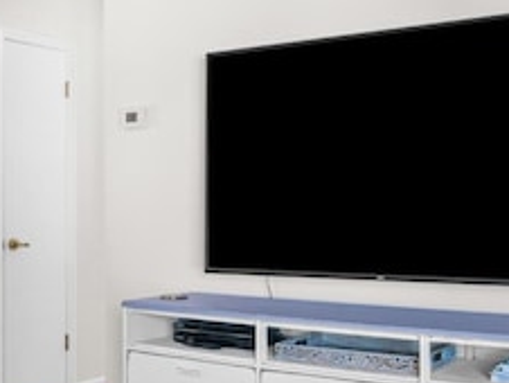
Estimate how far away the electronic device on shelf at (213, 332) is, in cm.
327.2
